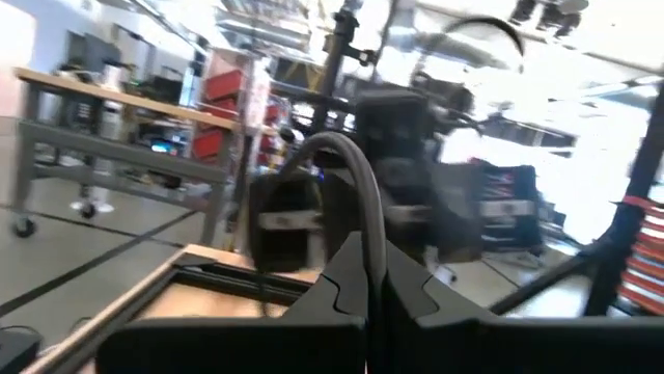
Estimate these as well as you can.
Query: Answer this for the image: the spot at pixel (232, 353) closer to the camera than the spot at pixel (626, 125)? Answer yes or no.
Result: yes
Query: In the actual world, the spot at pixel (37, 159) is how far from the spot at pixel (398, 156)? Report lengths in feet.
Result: About 8.9 ft.
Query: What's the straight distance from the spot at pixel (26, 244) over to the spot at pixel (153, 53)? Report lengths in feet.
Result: 10.5 ft
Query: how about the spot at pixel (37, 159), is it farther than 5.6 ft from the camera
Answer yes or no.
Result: yes
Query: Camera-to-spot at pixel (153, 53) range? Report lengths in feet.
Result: Looks like 14.0 ft.
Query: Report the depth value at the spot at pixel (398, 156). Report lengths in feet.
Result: Roughly 0.8 ft.
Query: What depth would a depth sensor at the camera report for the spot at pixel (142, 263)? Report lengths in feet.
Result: That's 6.7 ft.
